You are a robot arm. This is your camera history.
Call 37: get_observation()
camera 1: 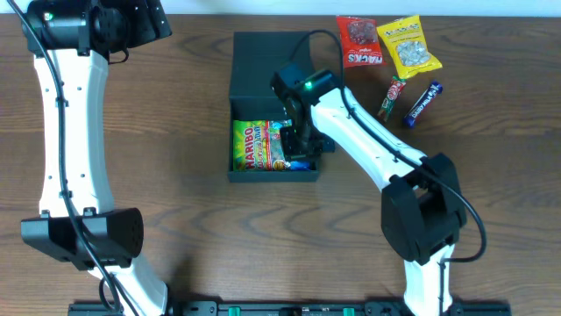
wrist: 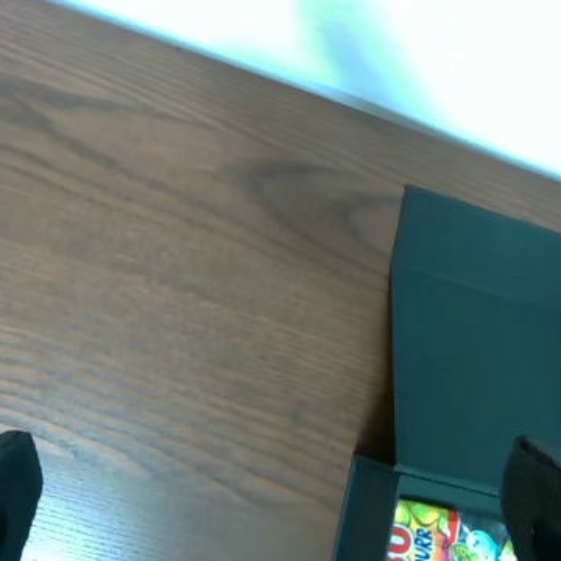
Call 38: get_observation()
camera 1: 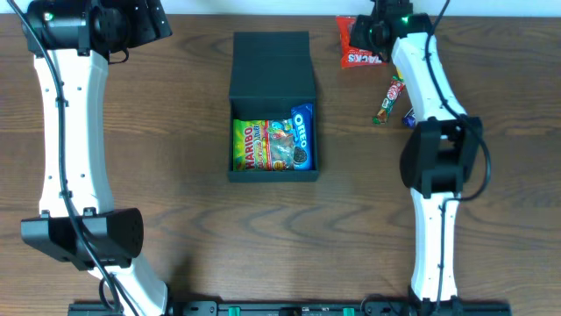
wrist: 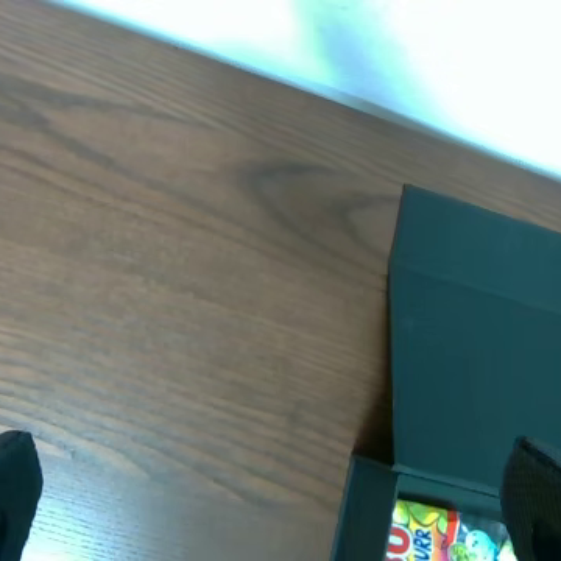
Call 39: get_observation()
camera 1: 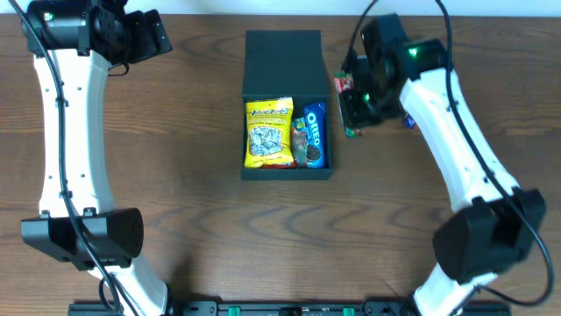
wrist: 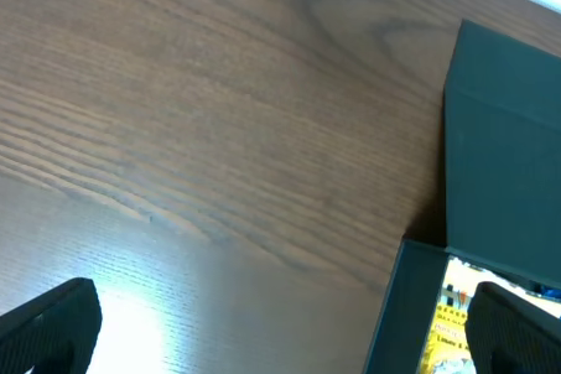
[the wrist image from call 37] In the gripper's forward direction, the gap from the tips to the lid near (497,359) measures 27.1 cm.
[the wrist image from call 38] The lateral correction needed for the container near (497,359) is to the right.
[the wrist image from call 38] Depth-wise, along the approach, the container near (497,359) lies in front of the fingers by 27.1 cm.
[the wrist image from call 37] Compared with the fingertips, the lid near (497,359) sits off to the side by 18.7 cm to the right.
